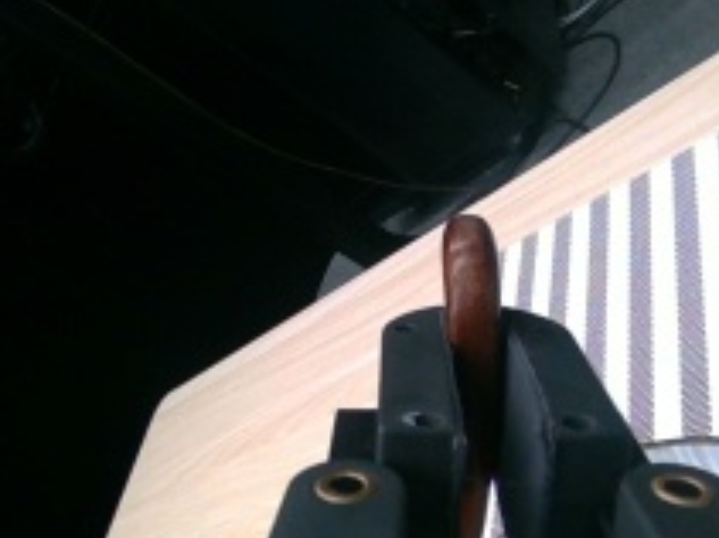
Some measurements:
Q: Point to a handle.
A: (x=465, y=287)
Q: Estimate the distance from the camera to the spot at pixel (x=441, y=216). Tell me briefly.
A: Approximately 166 cm.
